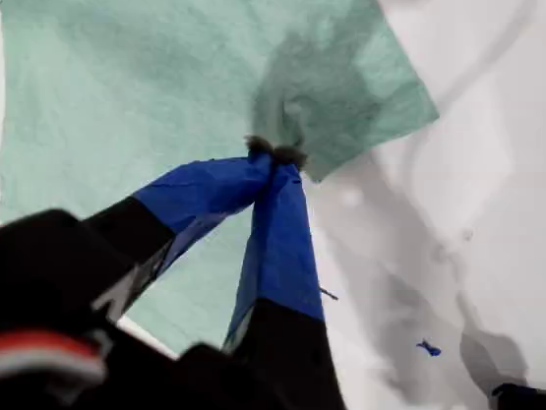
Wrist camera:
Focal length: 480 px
**What's the range from the camera to point (440, 250)?
[A] 0.279 meters [B] 0.030 meters [C] 0.133 meters [D] 0.064 meters**
A

**Compute the depth of point (405, 6) in camera coordinates.
[A] 0.455 meters [B] 0.878 meters [C] 1.694 meters [D] 0.236 meters**
D

**How much extra distance from the camera does point (443, 306) have compared with point (477, 46)?
[A] 0.028 meters [B] 0.109 meters [C] 0.055 meters**
C

**How far is point (438, 311) from me, looking through this camera?
[A] 0.075 meters [B] 0.148 meters [C] 0.291 meters**
C

